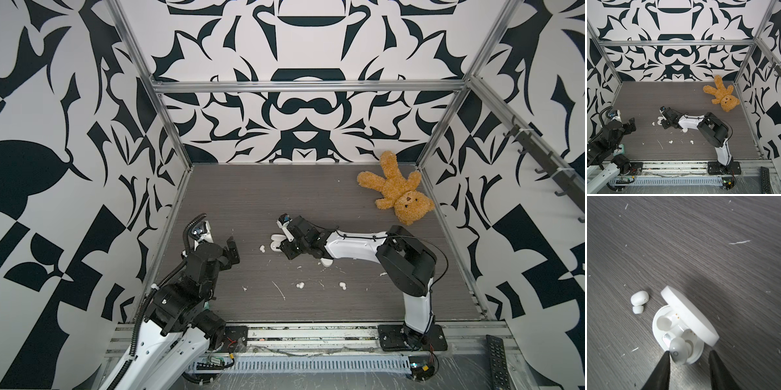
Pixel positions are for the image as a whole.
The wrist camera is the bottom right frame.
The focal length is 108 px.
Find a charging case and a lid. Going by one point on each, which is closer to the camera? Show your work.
Charging case: pixel (657, 330), depth ≈ 11.2 cm
Lid: pixel (688, 313), depth ≈ 7.3 cm
Comparison: 7.3 < 11.2
Closer: lid
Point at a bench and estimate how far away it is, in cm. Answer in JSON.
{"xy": [760, 263], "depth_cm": 12.0}
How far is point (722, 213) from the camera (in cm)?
14.1
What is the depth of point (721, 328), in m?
0.117
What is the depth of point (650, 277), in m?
0.146
